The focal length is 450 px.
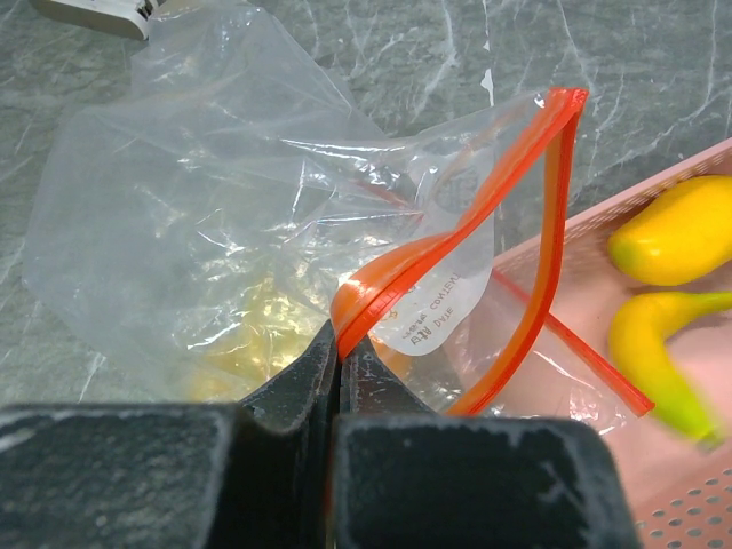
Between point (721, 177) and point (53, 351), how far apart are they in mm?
521

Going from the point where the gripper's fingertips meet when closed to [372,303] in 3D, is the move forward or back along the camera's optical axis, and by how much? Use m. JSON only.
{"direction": "back", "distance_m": 0.026}

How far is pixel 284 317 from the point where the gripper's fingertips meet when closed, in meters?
0.20

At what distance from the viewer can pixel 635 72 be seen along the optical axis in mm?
400

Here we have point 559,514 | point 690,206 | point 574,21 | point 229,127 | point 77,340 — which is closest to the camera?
point 559,514

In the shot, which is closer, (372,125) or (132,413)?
(132,413)

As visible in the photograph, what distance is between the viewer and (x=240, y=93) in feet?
1.28

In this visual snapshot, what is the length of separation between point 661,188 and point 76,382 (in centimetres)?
45.5

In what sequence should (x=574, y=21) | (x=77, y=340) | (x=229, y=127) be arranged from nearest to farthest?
(x=77, y=340) < (x=229, y=127) < (x=574, y=21)

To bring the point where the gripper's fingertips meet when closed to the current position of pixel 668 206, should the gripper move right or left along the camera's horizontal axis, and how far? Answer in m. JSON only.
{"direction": "right", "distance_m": 0.217}

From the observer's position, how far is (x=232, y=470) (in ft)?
0.13

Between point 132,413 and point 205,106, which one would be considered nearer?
point 132,413

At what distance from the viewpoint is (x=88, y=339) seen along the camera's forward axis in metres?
0.34

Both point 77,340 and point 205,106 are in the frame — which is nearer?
point 77,340

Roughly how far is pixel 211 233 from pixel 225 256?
0.02 meters

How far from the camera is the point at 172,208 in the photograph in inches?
14.41

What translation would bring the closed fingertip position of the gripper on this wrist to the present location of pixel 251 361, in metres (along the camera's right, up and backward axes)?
(-0.085, -0.043, -0.178)

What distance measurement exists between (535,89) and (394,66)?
127 mm

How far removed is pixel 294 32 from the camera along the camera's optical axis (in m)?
0.40

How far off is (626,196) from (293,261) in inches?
9.46

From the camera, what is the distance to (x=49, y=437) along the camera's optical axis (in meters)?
0.03

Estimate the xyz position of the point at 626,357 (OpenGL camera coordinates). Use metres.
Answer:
(0.188, -0.057, -0.319)

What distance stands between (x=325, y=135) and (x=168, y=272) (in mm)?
171

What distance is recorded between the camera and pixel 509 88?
0.40 meters

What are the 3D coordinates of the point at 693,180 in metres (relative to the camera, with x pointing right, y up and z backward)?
(0.243, 0.072, -0.327)

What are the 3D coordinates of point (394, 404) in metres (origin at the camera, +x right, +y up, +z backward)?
(0.006, -0.025, -0.087)

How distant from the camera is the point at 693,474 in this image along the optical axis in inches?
12.64
